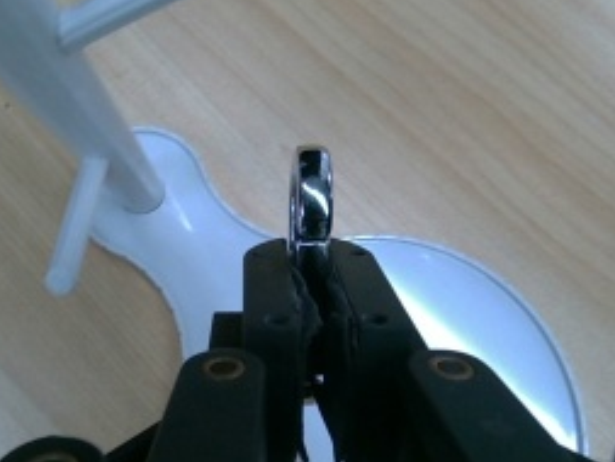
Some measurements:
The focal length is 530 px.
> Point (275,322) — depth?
8.2 centimetres from the camera.
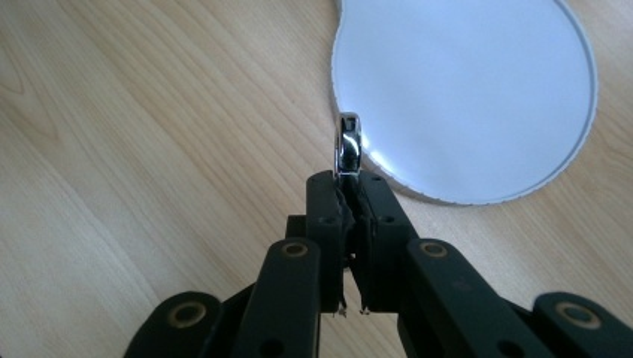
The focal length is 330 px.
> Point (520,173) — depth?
19.6 centimetres from the camera.
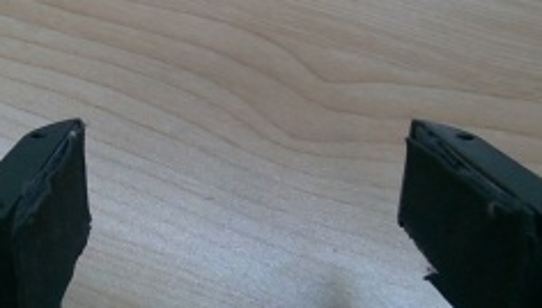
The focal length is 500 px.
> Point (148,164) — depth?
14.8 centimetres from the camera.
